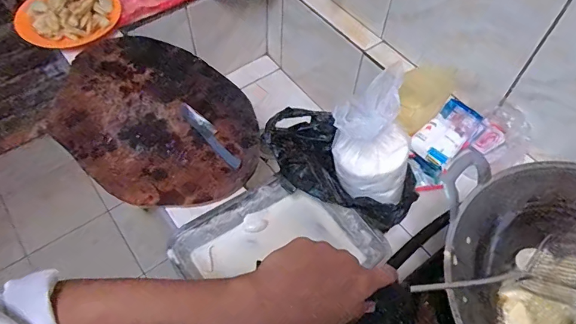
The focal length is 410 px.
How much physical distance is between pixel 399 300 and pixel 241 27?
89.5 centimetres

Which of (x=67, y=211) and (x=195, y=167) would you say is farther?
(x=67, y=211)

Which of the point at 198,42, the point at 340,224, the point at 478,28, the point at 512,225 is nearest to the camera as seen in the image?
the point at 512,225

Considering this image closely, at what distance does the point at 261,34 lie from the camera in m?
1.221

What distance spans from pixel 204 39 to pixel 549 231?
927 millimetres

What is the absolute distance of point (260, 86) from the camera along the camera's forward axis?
1285 mm

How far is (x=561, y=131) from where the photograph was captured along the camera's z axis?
2.298 ft

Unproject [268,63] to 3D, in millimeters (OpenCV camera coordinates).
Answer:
(-61, -307, 1285)

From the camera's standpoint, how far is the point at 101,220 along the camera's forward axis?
154.7 cm

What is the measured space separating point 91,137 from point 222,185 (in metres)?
0.262

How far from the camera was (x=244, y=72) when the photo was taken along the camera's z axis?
4.189 ft

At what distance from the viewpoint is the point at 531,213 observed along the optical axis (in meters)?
0.496

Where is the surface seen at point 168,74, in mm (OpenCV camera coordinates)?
(-240, -176, 832)

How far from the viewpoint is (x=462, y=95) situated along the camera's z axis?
81.1 centimetres

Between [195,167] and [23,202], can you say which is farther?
[23,202]

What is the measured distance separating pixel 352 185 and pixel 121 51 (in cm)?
60.0

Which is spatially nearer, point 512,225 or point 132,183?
point 512,225

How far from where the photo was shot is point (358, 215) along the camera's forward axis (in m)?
0.650

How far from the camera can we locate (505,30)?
2.290ft

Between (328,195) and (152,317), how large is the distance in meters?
0.396

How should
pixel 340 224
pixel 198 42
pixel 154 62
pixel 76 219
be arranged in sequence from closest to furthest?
pixel 340 224, pixel 154 62, pixel 198 42, pixel 76 219

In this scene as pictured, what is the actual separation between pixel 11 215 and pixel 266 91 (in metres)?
1.118

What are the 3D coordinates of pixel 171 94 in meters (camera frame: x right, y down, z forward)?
(-0.226, -0.132, 0.808)
